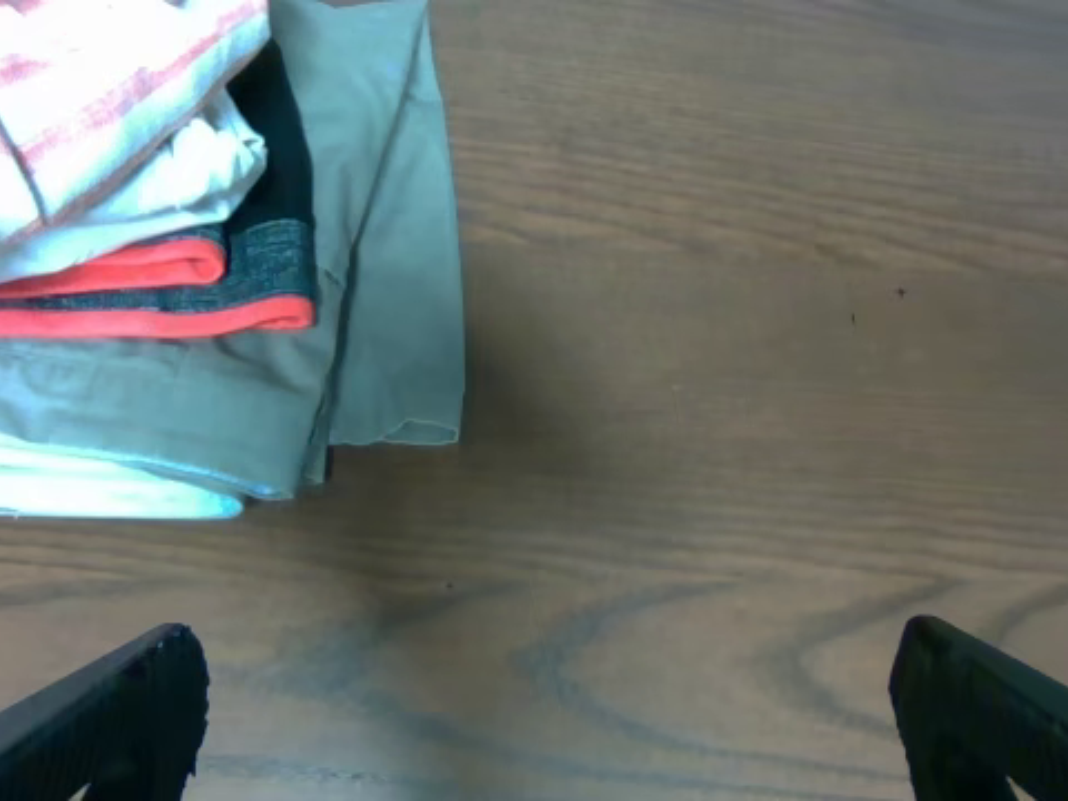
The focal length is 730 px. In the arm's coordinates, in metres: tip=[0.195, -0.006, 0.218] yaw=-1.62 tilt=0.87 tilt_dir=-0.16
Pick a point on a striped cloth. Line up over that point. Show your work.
Striped cloth: at (3, 101)
Spot straight below the gripper: (458, 694)
Offset right in the picture ~ -0.144 m
Offset up in the picture ~ 0.150 m
Picture right, in the arm's axes = (cos(yaw), sin(yaw)) = (cos(-1.62), sin(-1.62)) = (-0.049, -0.999)
Picture up, in the arm's axes = (-sin(yaw), cos(yaw)) = (0.999, -0.049)
Move = offset right * picture right + offset up * picture up = -0.144 * (-0.049, -0.999) + 0.150 * (0.999, -0.049) = (0.157, 0.137) m
New position = tip + move = (0.195, -0.006) + (0.157, 0.137) = (0.352, 0.131) m
Distance to move = sqrt(0.157**2 + 0.137**2) = 0.208 m
Already lined up (within 0.02 m)? 0.208 >= 0.02, so no
